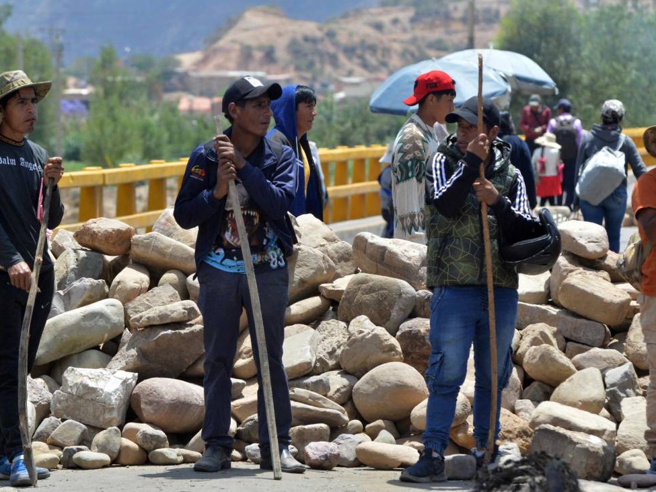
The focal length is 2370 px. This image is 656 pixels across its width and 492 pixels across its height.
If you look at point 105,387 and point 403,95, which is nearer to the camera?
point 105,387

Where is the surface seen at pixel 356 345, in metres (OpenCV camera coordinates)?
(0.17, 0.60, 14.21)

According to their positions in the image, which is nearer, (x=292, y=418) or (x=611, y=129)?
(x=292, y=418)

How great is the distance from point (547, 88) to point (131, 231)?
55.2 feet

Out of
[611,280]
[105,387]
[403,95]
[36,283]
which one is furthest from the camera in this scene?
[403,95]

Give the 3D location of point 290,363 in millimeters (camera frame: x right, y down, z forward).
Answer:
(-223, 692, 14045)

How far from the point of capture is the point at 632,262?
11.7m

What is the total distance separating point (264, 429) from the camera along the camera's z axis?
11.7m

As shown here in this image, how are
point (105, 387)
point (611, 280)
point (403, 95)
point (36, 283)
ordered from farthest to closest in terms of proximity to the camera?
point (403, 95)
point (611, 280)
point (105, 387)
point (36, 283)

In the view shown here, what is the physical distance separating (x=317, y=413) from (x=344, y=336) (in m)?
1.80

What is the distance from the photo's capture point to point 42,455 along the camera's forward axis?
1213 centimetres

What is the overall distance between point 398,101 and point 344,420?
11.8 metres

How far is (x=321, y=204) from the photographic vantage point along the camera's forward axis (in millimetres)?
16269

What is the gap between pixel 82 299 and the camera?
15.4 m

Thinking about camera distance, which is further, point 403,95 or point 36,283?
point 403,95

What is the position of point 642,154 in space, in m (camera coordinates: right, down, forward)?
(7.04, -2.05, 53.07)

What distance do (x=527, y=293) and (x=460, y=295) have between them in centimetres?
490

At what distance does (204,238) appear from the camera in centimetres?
1145

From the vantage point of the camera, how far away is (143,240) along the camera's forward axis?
1587 centimetres

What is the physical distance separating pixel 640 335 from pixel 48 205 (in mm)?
4852

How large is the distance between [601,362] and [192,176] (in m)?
4.20

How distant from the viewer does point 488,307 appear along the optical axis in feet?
36.9

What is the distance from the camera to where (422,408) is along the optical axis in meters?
13.0
